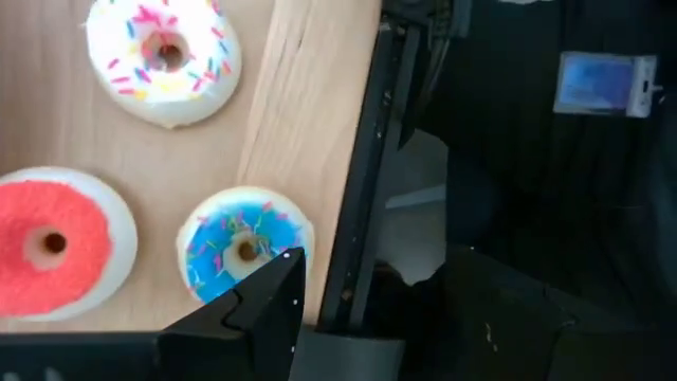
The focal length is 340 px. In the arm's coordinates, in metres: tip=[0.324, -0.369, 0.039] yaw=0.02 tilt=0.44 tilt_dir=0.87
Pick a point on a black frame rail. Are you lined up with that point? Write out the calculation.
Black frame rail: at (360, 181)
Going straight down, the gripper lands at: (330, 233)
Offset right in the image ≈ 0.014 m
Offset up in the image ≈ 0.024 m
Image right, in the arm's axes = (cos(yaw), sin(yaw)) = (cos(0.02), sin(0.02)) = (1.000, 0.020)
Image up, in the arm's axes = (-sin(yaw), cos(yaw)) = (-0.020, 1.000)
Move = offset right · image right + offset up · image up = 0.014 · (1.000, 0.020) + 0.024 · (-0.020, 1.000) = (0.014, 0.024) m
New position = tip + move = (0.324, -0.369) + (0.014, 0.024) = (0.338, -0.345) m
Distance to move = √(0.014² + 0.024²) = 0.028 m
Lined up (within 0.02 m)? 0.028 ≥ 0.02, so no
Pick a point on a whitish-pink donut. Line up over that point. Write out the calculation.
Whitish-pink donut: at (164, 53)
Going straight down, the gripper lands at: (330, 233)
Offset right in the image ≈ -0.068 m
Offset up in the image ≈ 0.072 m
Image right, in the arm's axes = (cos(yaw), sin(yaw)) = (cos(0.02), sin(0.02)) = (1.000, 0.020)
Image up, in the arm's axes = (-sin(yaw), cos(yaw)) = (-0.020, 1.000)
Move = offset right · image right + offset up · image up = -0.068 · (1.000, 0.020) + 0.072 · (-0.020, 1.000) = (-0.069, 0.071) m
New position = tip + move = (0.324, -0.369) + (-0.069, 0.071) = (0.255, -0.298) m
Distance to move = √((-0.069)² + 0.071²) = 0.099 m
Lined up to begin with (within 0.02 m)? 0.099 ≥ 0.02, so no
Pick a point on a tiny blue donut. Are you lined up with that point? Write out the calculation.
Tiny blue donut: at (243, 249)
Going straight down, the gripper lands at: (330, 233)
Offset right in the image ≈ -0.039 m
Offset up in the image ≈ -0.002 m
Image right, in the arm's axes = (cos(yaw), sin(yaw)) = (cos(0.02), sin(0.02)) = (1.000, 0.020)
Image up, in the arm's axes = (-sin(yaw), cos(yaw)) = (-0.020, 1.000)
Move = offset right · image right + offset up · image up = -0.039 · (1.000, 0.020) + (-0.002) · (-0.020, 1.000) = (-0.039, -0.003) m
New position = tip + move = (0.324, -0.369) + (-0.039, -0.003) = (0.285, -0.372) m
Distance to move = √((-0.039)² + (-0.003)²) = 0.039 m
Lined up (within 0.02 m)? 0.039 ≥ 0.02, so no
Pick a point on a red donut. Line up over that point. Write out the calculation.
Red donut: at (48, 243)
Going straight down, the gripper lands at: (330, 233)
Offset right in the image ≈ -0.102 m
Offset up in the image ≈ 0.003 m
Image right, in the arm's axes = (cos(yaw), sin(yaw)) = (cos(0.02), sin(0.02)) = (1.000, 0.020)
Image up, in the arm's axes = (-sin(yaw), cos(yaw)) = (-0.020, 1.000)
Move = offset right · image right + offset up · image up = -0.102 · (1.000, 0.020) + 0.003 · (-0.020, 1.000) = (-0.102, 0.001) m
New position = tip + move = (0.324, -0.369) + (-0.102, 0.001) = (0.222, -0.368) m
Distance to move = √((-0.102)² + 0.001²) = 0.102 m
Lined up to begin with (within 0.02 m)? 0.102 ≥ 0.02, so no
